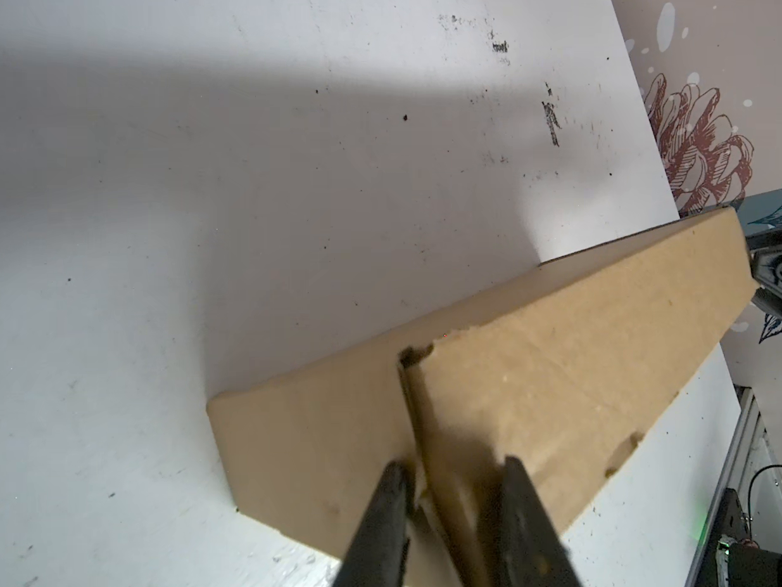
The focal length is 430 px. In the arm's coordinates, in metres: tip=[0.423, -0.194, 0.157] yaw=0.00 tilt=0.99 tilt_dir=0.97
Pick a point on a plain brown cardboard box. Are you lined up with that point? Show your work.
Plain brown cardboard box: at (547, 369)
Where the gripper would land, going straight down: (445, 482)
Error right in the picture ≈ 0.026 m
Error up in the picture ≈ 0.022 m
Picture right, in the arm's axes = (cos(yaw), sin(yaw)) = (cos(0.00), sin(0.00)) = (1.000, 0.000)
Picture up, in the arm's axes = (-sin(yaw), cos(yaw)) = (0.000, 1.000)
Move = error right * picture right + error up * picture up = 0.026 * (1.000, 0.000) + 0.022 * (0.000, 1.000) = (0.026, 0.022) m
Goal = tip + move = (0.423, -0.194) + (0.026, 0.022) = (0.449, -0.172) m
Distance to move = sqrt(0.026^2 + 0.022^2) = 0.034 m
Lined up (within 0.02 m)? 0.034 >= 0.02, so no
